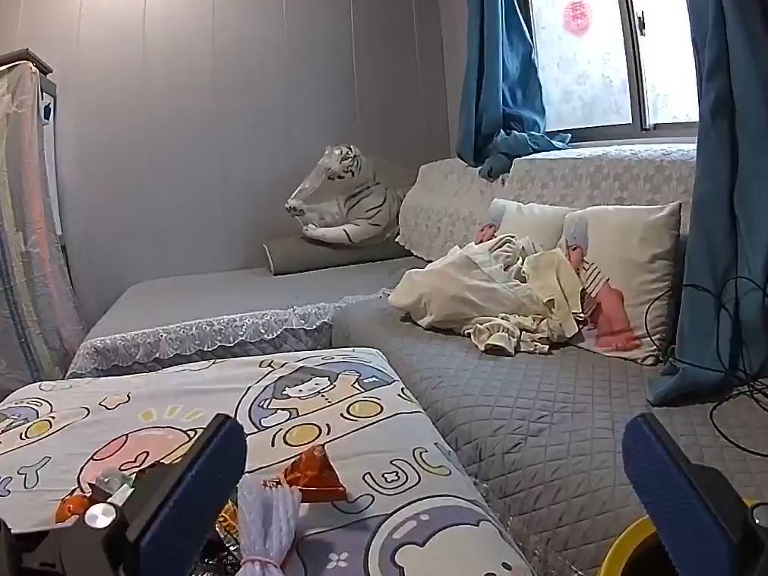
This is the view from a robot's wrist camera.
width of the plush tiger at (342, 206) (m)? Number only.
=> 0.54
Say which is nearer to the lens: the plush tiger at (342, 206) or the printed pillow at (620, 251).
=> printed pillow
